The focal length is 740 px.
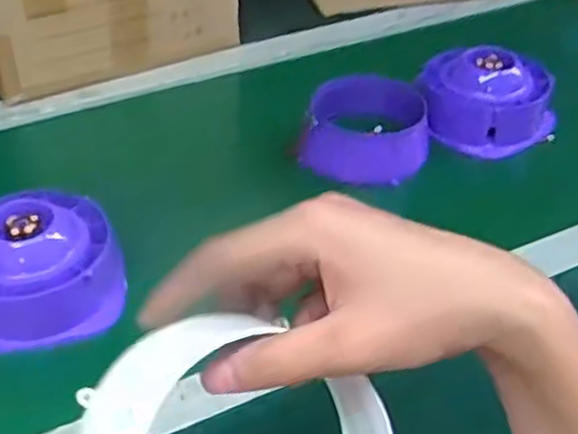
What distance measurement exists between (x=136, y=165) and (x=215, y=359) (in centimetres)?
75.4

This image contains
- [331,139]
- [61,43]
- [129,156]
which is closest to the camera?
[331,139]

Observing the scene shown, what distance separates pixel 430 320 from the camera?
0.892 ft

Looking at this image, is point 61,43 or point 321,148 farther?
point 61,43

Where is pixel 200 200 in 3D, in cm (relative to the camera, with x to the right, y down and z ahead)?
(-12.4, -2.3, 103.0)

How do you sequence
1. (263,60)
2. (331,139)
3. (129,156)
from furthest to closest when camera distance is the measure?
(129,156) > (263,60) > (331,139)

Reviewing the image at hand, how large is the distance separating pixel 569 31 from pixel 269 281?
976 mm

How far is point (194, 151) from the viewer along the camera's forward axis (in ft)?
3.276

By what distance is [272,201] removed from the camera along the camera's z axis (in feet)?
3.373

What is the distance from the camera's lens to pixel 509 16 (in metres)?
1.095

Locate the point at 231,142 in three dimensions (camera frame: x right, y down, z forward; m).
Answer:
(-0.077, -0.099, 0.992)

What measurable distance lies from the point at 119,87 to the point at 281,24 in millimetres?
235

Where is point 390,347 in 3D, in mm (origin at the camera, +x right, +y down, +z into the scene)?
(38, 49, 274)

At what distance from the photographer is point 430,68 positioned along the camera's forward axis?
0.801 metres

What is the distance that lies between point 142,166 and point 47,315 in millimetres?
482

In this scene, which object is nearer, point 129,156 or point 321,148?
point 321,148

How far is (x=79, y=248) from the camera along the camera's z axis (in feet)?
1.862

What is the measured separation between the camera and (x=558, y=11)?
1123 mm

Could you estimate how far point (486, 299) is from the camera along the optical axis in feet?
0.900

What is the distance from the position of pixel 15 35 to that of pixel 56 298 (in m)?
0.343

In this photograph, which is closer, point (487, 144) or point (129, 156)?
point (487, 144)

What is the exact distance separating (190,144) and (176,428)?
56.0cm

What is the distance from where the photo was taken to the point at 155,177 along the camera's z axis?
3.328ft
